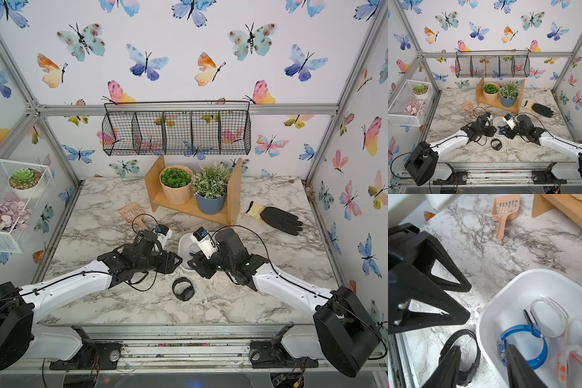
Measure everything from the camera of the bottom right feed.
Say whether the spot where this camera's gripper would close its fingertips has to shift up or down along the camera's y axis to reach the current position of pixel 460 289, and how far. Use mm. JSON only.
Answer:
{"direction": "up", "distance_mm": 52}

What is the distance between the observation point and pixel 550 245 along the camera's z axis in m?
0.279

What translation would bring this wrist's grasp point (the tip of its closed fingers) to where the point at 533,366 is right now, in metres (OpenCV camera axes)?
(0.078, 0.057, 0.075)

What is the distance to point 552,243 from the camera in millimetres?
279

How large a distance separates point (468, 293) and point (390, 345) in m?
0.234

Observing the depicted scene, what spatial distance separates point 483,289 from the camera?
271 mm

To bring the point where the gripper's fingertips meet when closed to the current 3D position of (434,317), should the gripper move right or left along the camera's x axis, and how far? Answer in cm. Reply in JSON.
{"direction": "left", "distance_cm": 4.2}

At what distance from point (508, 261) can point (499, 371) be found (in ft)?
0.744

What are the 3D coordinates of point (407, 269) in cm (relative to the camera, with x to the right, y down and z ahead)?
(-5.3, -1.4, 7.0)

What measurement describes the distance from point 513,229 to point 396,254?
13.06 inches

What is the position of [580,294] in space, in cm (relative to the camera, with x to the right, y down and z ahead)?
(13.7, 0.4, 16.4)

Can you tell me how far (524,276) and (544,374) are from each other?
0.151 metres

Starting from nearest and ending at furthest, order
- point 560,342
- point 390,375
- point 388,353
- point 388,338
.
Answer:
point 560,342 → point 390,375 → point 388,353 → point 388,338

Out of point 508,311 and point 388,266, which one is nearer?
point 388,266

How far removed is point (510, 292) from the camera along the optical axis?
7.95 inches

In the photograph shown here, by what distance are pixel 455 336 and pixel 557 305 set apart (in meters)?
0.205

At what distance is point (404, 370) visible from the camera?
0.760ft

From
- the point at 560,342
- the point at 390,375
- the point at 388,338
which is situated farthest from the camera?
the point at 388,338

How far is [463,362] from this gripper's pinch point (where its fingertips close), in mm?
149

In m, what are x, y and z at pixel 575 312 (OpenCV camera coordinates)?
(0.152, 0.034, 0.193)

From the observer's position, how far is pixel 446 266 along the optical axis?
126 mm

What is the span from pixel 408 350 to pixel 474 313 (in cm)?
17.9

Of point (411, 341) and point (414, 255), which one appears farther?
point (411, 341)

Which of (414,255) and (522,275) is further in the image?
(522,275)

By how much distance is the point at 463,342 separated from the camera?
229 mm

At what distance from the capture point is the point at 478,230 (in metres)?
0.368

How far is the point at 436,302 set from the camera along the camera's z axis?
0.267ft
